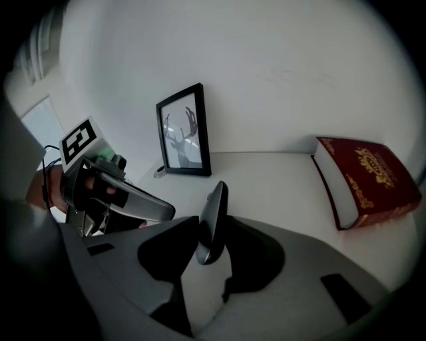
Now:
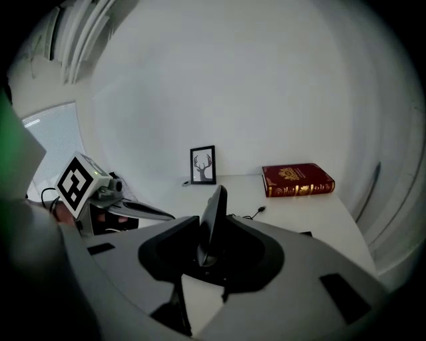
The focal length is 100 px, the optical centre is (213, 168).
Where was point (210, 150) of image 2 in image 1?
[191, 96]
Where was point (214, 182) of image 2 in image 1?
[207, 171]
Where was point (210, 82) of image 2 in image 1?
out of view
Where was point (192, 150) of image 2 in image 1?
[159, 105]
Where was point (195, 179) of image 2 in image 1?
[171, 163]
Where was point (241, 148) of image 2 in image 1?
[273, 86]
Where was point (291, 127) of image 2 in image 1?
out of view
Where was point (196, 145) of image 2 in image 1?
[165, 93]
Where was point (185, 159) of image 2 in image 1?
[155, 126]
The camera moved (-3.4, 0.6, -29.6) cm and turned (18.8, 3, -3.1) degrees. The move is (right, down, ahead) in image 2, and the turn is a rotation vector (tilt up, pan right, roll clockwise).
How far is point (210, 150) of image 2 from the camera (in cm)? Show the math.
Same point in image 1: (191, 96)
Lens distortion: too large to triangulate
Estimated depth ~ 52.3 cm
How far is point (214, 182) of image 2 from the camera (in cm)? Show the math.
Same point in image 1: (207, 171)
Lens distortion: small
Without the rotation = (207, 171) rotated by (-18.8, -3, 3.1) degrees = (200, 205)
Shift in y = 205 - 182 = 23 px
Pixels from centre = 205 - 168 = 37 px
Depth = (focal length * move down - pixels from centre * move ahead) / shift = (100 * 0.6 - 37 * (-29.6)) / 23 = (60 - (-1095.2)) / 23 = 1155.2 / 23 = 50.2 cm
